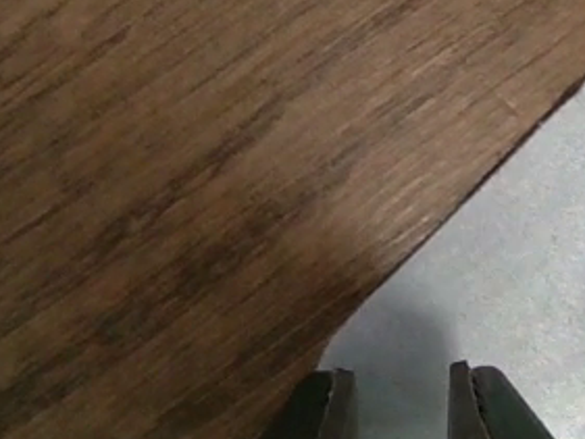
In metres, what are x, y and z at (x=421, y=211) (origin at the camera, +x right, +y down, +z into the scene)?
(0.015, -0.001, 0.097)

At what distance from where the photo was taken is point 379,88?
0.093m

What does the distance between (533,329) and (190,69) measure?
5.3 cm

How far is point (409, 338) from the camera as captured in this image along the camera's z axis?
0.101 m

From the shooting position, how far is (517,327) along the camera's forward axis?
10.2cm

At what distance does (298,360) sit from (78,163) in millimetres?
34

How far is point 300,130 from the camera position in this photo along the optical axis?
0.305 feet

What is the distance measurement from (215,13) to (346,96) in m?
0.017

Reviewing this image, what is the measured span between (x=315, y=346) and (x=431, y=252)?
0.058 ft

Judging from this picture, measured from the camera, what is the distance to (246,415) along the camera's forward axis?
100 millimetres

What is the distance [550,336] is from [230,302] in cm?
4.1

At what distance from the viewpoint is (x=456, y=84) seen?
0.309 ft

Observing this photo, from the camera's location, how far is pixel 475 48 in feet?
0.306

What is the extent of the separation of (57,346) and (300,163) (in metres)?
0.033

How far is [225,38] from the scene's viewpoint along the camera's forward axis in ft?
0.294

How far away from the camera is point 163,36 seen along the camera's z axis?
8.9cm

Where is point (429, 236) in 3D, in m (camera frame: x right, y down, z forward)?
(0.017, 0.002, 0.098)

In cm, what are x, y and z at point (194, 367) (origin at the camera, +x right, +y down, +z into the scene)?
(-1.1, 1.7, 9.8)
